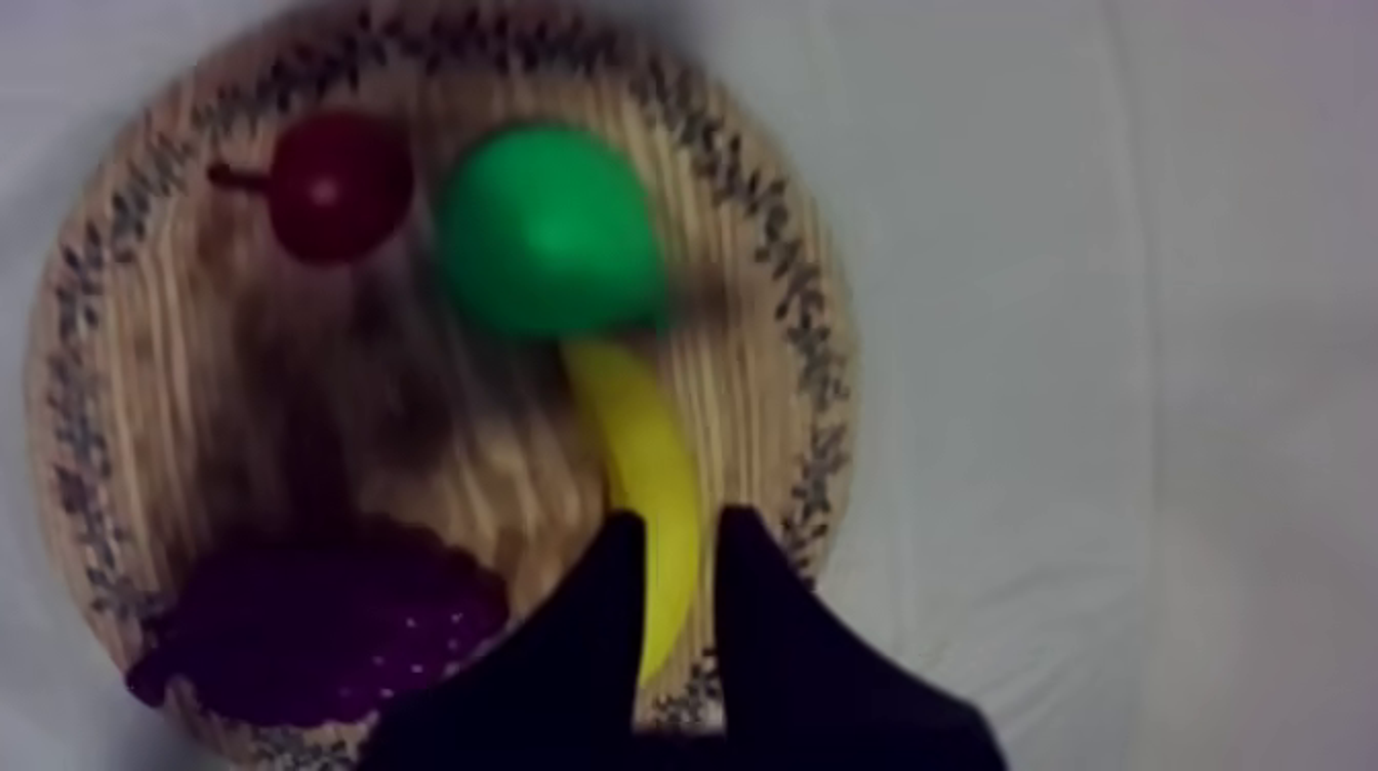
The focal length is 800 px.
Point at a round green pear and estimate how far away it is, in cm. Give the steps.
Position in the image: (552, 265)
Edge pixels: (528, 125), (564, 337)
Apparent size = sqrt((564 - 528)^2 + (337 - 125)^2) = 215 px
Physical size ≈ 6.2 cm
Depth = focal length * physical size / apparent size = 800 * 6.2 / 215 = 23.1 cm
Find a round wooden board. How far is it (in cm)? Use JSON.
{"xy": [175, 300], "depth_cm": 21.1}
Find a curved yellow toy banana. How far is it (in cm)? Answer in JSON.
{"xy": [653, 480], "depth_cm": 25.1}
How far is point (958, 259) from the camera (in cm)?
33.2
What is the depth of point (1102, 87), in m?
0.360
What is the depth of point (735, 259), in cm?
28.1
